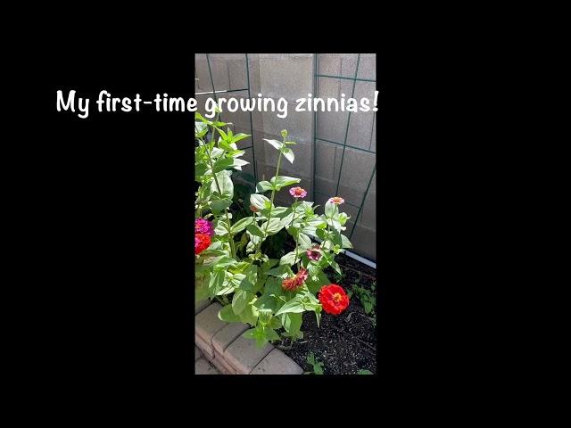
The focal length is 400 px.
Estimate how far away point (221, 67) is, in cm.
138.5
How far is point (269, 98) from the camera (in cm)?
126.4
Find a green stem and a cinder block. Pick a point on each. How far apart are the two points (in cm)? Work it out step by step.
Green stem: at (220, 192), depth ≈ 93.3 cm
Cinder block: at (362, 118), depth ≈ 115.6 cm
Difference across the image ≈ 43.2 cm
Depth difference = 115.6 − 93.3 = 22.3 cm
Straight-line distance = √(difference across the image² + depth difference²) = √(43.2² + 22.3²) = 48.6 cm
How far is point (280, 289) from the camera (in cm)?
91.9
